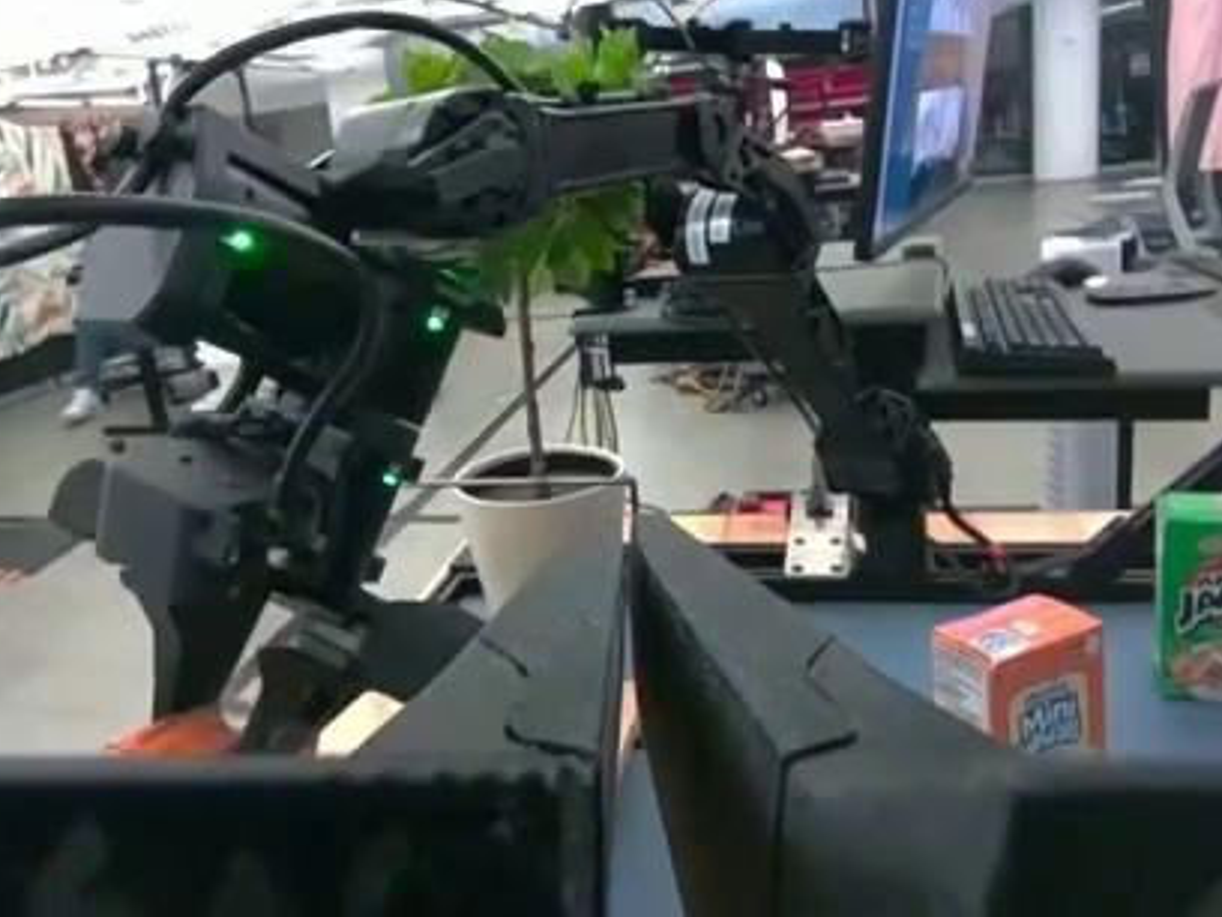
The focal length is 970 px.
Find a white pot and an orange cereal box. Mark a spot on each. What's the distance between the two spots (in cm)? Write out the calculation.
White pot: pixel (522, 528), depth ≈ 67.6 cm
Orange cereal box: pixel (1016, 657), depth ≈ 45.2 cm
Offset across the image ≈ 23.6 cm
Depth offset = 67.6 - 45.2 = 22.4 cm
Distance = √(offset across the image² + depth offset²) = √(23.6² + 22.4²) = 32.5 cm
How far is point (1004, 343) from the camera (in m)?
1.09
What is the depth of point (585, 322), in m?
1.27
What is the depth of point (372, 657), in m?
0.32
